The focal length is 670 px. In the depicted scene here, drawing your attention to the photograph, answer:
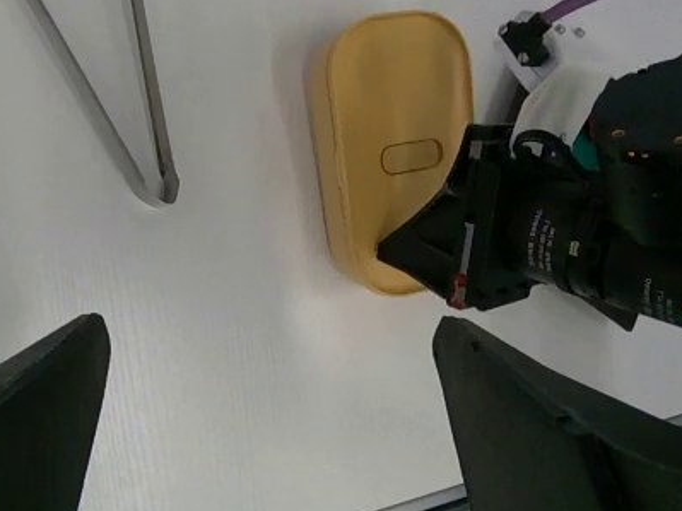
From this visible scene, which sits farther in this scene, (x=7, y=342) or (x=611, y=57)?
(x=611, y=57)

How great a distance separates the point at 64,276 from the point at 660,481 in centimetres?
37.9

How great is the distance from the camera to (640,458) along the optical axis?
3.01 inches

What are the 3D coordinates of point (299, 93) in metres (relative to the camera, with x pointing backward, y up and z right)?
(-0.480, 0.117, -0.030)

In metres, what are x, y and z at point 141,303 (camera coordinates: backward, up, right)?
(-0.414, -0.030, -0.127)

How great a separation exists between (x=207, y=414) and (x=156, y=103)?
0.676 feet

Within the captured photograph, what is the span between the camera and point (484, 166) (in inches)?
13.59

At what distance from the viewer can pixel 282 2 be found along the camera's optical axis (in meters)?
0.477

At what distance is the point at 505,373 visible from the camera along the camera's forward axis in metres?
0.112

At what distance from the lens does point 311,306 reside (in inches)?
18.82

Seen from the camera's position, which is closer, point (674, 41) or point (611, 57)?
point (611, 57)

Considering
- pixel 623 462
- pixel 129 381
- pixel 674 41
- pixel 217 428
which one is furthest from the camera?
pixel 674 41

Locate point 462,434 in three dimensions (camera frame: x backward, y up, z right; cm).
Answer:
(-13.7, -3.6, 2.4)

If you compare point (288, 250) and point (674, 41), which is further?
point (674, 41)

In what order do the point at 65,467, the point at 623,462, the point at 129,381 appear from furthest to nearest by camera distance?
the point at 129,381 → the point at 65,467 → the point at 623,462

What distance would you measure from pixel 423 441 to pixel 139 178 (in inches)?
11.56

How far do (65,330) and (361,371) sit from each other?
380mm

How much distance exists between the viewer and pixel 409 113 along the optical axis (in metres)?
0.470

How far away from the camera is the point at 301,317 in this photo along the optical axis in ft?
1.554

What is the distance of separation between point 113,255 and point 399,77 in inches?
8.98

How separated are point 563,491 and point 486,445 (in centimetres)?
3.1

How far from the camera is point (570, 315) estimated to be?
0.615 m

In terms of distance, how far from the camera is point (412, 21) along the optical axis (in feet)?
1.545
